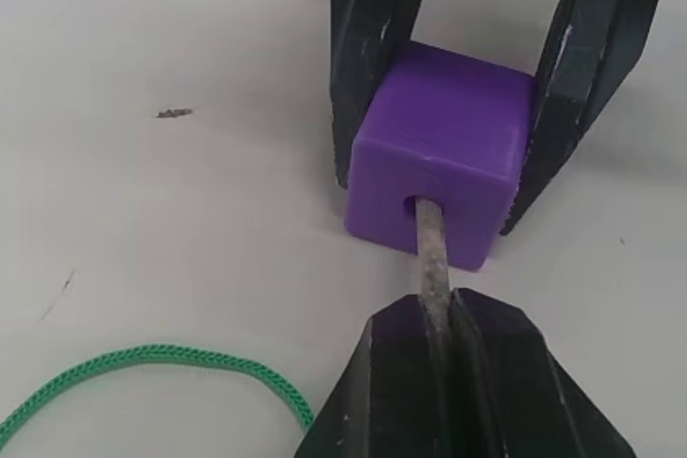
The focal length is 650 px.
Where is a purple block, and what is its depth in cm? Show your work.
Location: (440, 154)
Endpoints: (358, 132), (520, 178)
Apparent span = √((520 − 358)² + (178 − 132)²) = 168 px
Real span ≈ 3.2 cm
Distance from the camera = focal length × real span / apparent span = 650 × 3.2 / 168 = 12.4 cm
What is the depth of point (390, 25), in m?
0.130
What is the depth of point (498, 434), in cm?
6.3
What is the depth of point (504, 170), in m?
0.123
